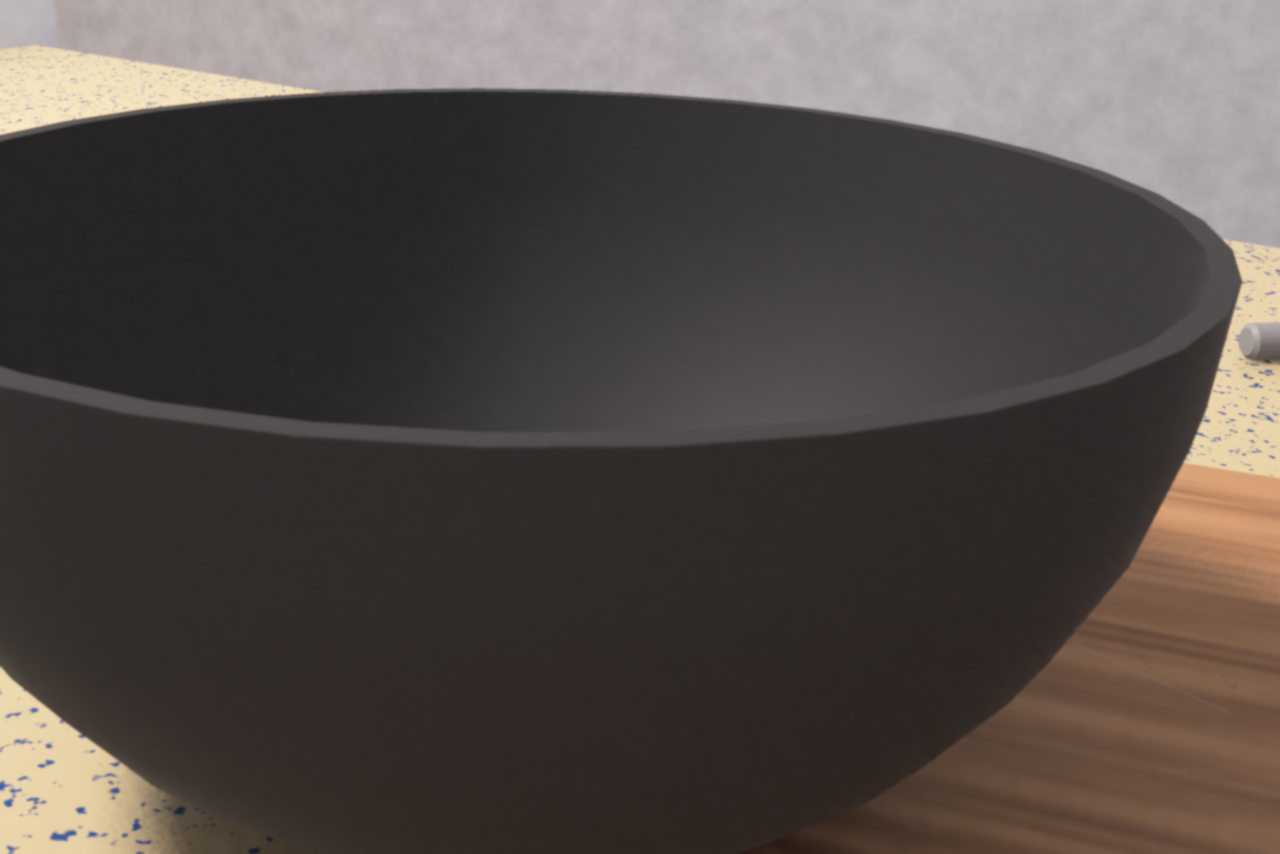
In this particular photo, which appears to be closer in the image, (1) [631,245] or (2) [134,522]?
(2) [134,522]

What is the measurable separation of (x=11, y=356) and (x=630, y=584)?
0.397 ft

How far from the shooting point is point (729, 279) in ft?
0.859

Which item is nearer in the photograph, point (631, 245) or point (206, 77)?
point (631, 245)

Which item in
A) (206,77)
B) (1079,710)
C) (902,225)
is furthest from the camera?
(206,77)

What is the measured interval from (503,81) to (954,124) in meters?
1.046

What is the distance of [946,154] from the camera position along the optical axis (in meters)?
0.239

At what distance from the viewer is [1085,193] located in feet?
0.710

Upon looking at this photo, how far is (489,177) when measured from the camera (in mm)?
264

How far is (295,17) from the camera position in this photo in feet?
12.863

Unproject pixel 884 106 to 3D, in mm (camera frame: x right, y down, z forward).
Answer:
(541, -709, 3638)

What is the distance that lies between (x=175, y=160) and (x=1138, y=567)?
6.40 inches

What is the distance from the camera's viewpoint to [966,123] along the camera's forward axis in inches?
141.94

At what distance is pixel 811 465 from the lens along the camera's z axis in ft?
0.408

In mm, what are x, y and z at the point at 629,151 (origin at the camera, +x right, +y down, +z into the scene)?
(-2, -44, 264)

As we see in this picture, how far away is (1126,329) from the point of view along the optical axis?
204mm

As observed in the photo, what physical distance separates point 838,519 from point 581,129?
0.149m
